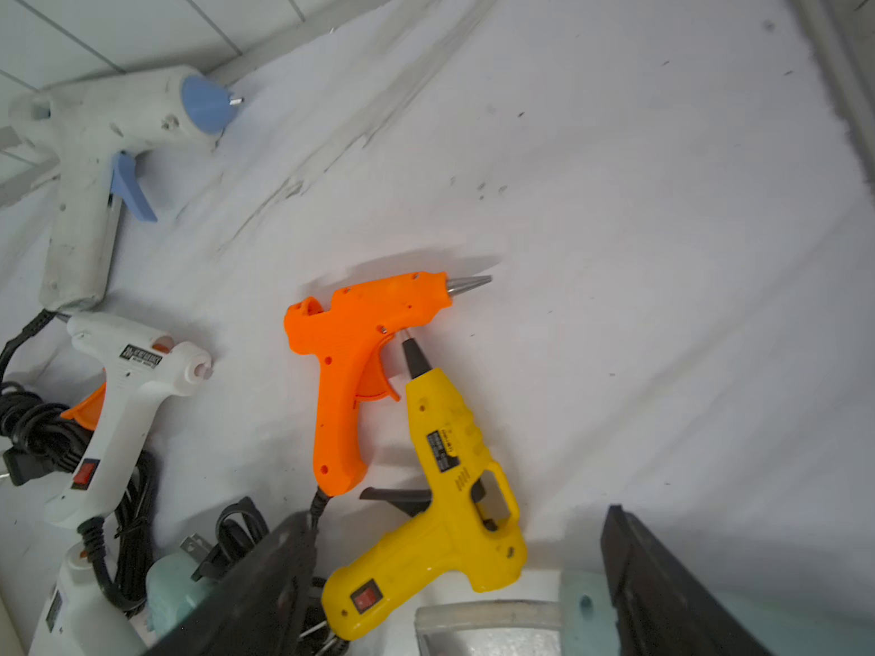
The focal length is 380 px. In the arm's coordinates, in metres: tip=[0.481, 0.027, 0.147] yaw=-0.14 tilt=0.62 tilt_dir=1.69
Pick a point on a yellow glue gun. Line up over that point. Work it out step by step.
Yellow glue gun: at (450, 537)
Where the gripper would land: (503, 445)
Offset right in the image ≈ -0.025 m
Offset up in the image ≈ -0.040 m
Image right, in the arm's axes = (cos(yaw), sin(yaw)) = (cos(-0.14), sin(-0.14)) = (0.990, -0.140)
Image up, in the arm's axes = (-sin(yaw), cos(yaw)) = (0.140, 0.990)
Move = offset right × image right + offset up × image up = -0.025 × (0.990, -0.140) + (-0.040) × (0.140, 0.990) = (-0.030, -0.036) m
Goal = tip + move = (0.481, 0.027) + (-0.030, -0.036) = (0.451, -0.009) m
Length of the move = √((-0.030)² + (-0.036)²) = 0.047 m
Already lined up (within 0.02 m)? 0.047 ≥ 0.02, so no
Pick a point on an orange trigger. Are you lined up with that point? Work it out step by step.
Orange trigger: at (372, 390)
Where the gripper would land: (503, 445)
Offset right in the image ≈ -0.076 m
Offset up in the image ≈ 0.029 m
Image right, in the arm's axes = (cos(yaw), sin(yaw)) = (cos(-0.14), sin(-0.14)) = (0.990, -0.140)
Image up, in the arm's axes = (-sin(yaw), cos(yaw)) = (0.140, 0.990)
Move = offset right × image right + offset up × image up = -0.076 × (0.990, -0.140) + 0.029 × (0.140, 0.990) = (-0.071, 0.039) m
Goal = tip + move = (0.481, 0.027) + (-0.071, 0.039) = (0.410, 0.066) m
Length of the move = √((-0.071)² + 0.039²) = 0.081 m
Lined up (within 0.02 m)? 0.081 ≥ 0.02, so no
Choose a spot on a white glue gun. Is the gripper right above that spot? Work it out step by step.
White glue gun: at (99, 121)
Where the gripper would land: (503, 445)
Offset right in the image ≈ -0.253 m
Offset up in the image ≈ 0.186 m
Image right, in the arm's axes = (cos(yaw), sin(yaw)) = (cos(-0.14), sin(-0.14)) = (0.990, -0.140)
Image up, in the arm's axes = (-sin(yaw), cos(yaw)) = (0.140, 0.990)
Move = offset right × image right + offset up × image up = -0.253 × (0.990, -0.140) + 0.186 × (0.140, 0.990) = (-0.224, 0.220) m
Goal = tip + move = (0.481, 0.027) + (-0.224, 0.220) = (0.257, 0.247) m
Length of the move = √((-0.224)² + 0.220²) = 0.314 m
Lined up (within 0.02 m)? 0.314 ≥ 0.02, so no
